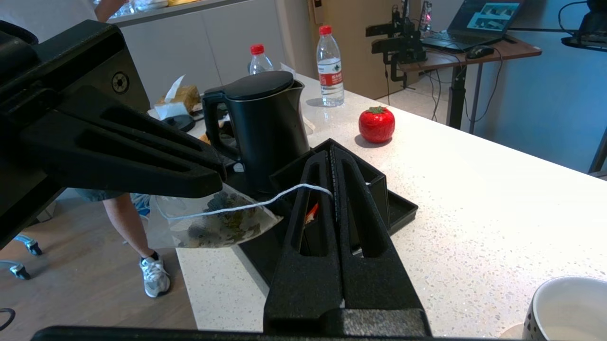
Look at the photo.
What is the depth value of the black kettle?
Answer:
18.6in
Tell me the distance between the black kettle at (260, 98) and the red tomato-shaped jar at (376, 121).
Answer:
10.4in
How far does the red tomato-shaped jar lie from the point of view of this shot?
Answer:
24.7in
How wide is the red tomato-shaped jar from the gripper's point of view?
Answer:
2.8in
